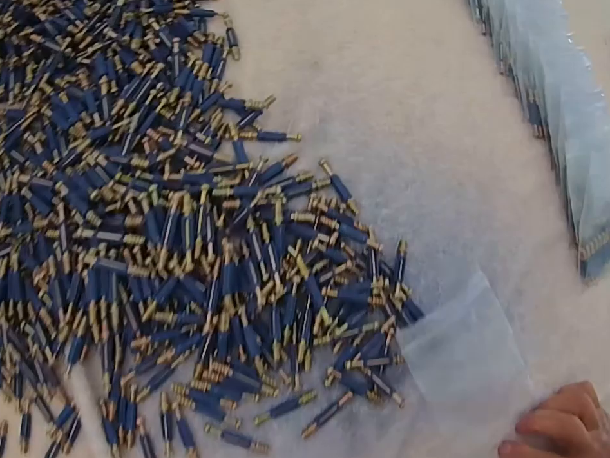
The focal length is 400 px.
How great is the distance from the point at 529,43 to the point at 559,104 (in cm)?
5.6

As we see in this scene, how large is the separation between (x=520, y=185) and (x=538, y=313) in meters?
0.098

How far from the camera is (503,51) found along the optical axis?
287 millimetres

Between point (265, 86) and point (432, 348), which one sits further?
point (265, 86)

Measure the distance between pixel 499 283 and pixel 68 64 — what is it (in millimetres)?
339

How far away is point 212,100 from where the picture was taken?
240mm

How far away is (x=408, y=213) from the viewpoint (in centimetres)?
25.4

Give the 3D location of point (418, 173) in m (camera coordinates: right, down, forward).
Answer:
(0.077, -0.039, 0.261)

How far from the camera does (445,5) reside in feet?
1.000

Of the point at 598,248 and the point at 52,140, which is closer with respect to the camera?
the point at 52,140

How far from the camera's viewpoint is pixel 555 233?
27.0 cm

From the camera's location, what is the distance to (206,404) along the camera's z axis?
205 millimetres

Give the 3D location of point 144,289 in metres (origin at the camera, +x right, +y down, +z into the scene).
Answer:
(-0.088, 0.032, 0.203)

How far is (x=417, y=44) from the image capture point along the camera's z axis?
0.940 feet

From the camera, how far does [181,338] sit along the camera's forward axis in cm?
20.8

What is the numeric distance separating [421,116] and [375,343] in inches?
6.40

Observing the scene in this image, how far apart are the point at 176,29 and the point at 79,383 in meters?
0.239

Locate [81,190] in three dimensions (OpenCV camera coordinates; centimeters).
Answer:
(-12.4, -2.3, 19.6)

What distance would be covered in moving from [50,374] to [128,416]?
55 millimetres

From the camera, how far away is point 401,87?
0.275 meters
